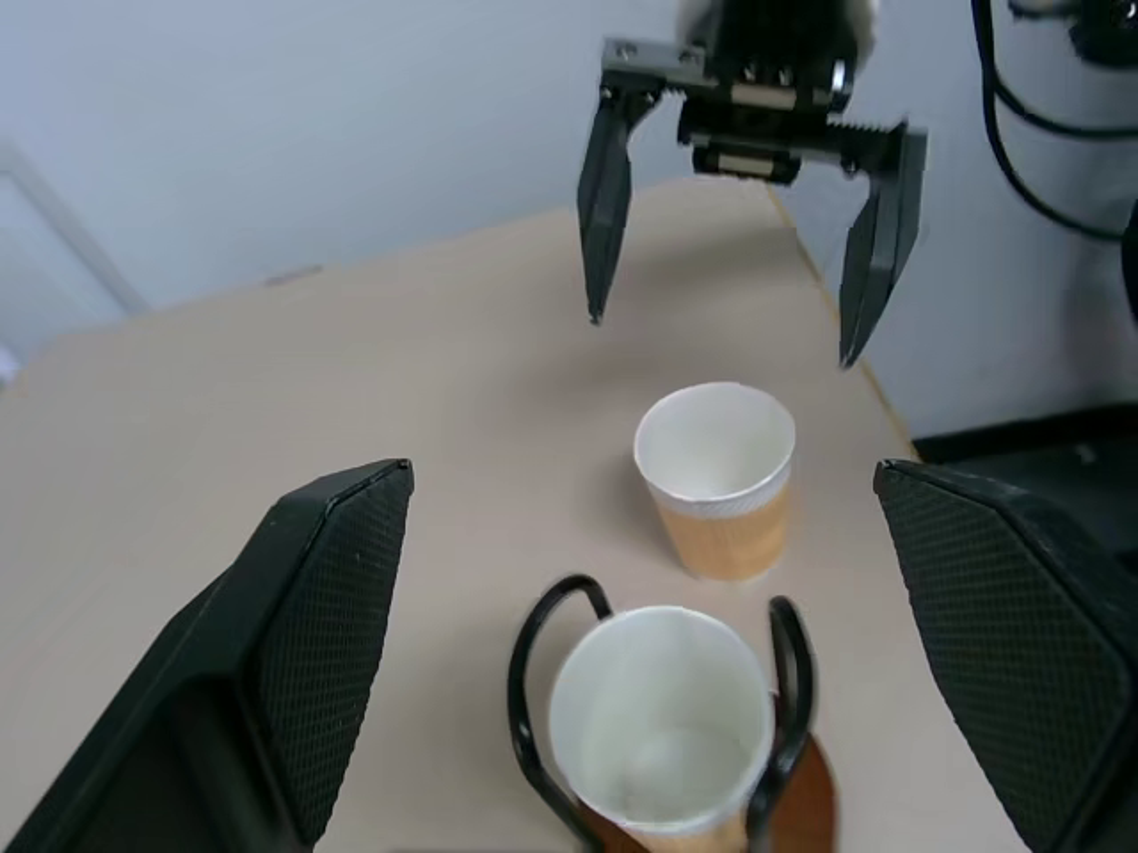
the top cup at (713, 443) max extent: 0.10 m
